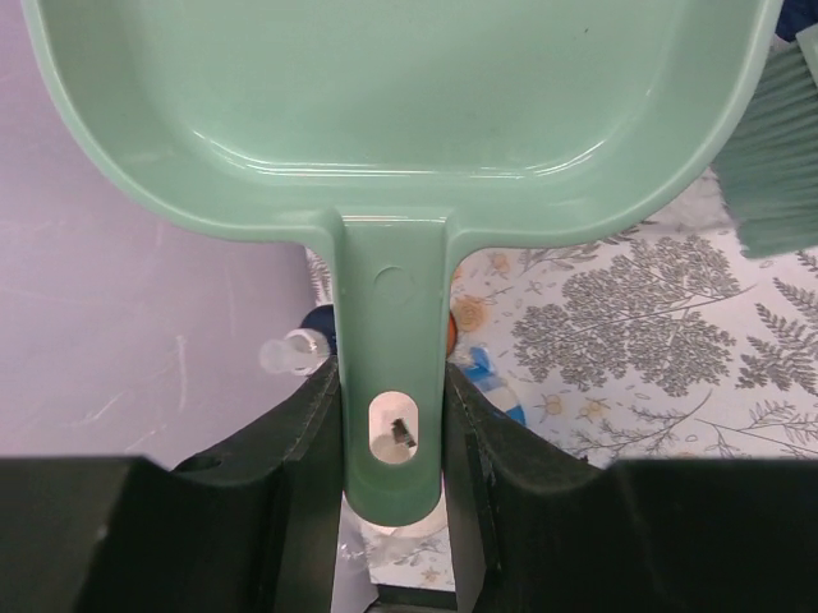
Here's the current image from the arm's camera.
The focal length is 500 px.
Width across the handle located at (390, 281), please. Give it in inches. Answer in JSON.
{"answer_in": 1.0}

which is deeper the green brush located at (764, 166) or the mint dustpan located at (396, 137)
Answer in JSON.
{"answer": "green brush"}

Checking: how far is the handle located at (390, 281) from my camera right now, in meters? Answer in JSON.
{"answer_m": 0.110}

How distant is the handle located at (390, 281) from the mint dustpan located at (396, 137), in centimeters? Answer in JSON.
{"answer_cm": 3.6}

